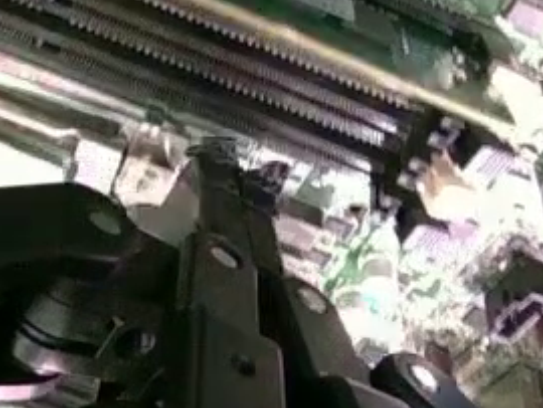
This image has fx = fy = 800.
The range from the camera to the spot at (300, 258) is 18.0 cm.
Along the camera's viewing axis, the spot at (182, 394) is 8.1 cm out.
Measured from the camera, the spot at (483, 290) sits behind the spot at (276, 67) by 3.8 cm.
The spot at (483, 280) appears at a camera distance of 18.6 cm.
The spot at (483, 290) and the spot at (298, 131) are 6.2 cm apart.
Seen from the camera, the spot at (485, 143) lies at a depth of 14.0 cm.
